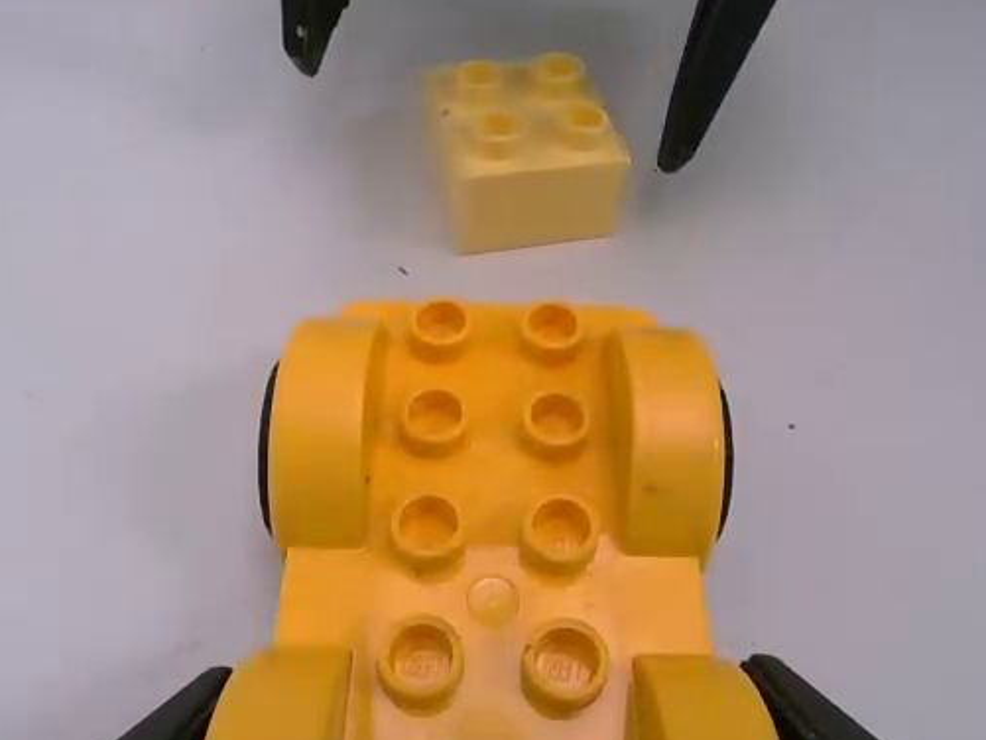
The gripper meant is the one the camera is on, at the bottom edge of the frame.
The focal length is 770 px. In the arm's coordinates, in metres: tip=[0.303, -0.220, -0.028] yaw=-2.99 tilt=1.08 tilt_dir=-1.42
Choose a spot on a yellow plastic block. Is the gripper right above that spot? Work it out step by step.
Yellow plastic block: pixel (532, 154)
Spot straight below the gripper: (489, 707)
Offset right in the image ≈ 0.007 m
Offset up in the image ≈ 0.094 m
Image right, in the arm's axes = (cos(yaw), sin(yaw)) = (cos(-2.99), sin(-2.99)) = (-0.989, -0.151)
Image up, in the arm's axes = (-sin(yaw), cos(yaw)) = (0.151, -0.989)
Move = offset right · image right + offset up · image up = 0.007 · (-0.989, -0.151) + 0.094 · (0.151, -0.989) = (0.007, -0.094) m
Target = tip + move = (0.303, -0.220) + (0.007, -0.094) = (0.310, -0.314) m
Distance to move = √(0.007² + (-0.094)²) = 0.094 m
Lined up (within 0.02 m)? 0.094 ≥ 0.02, so no
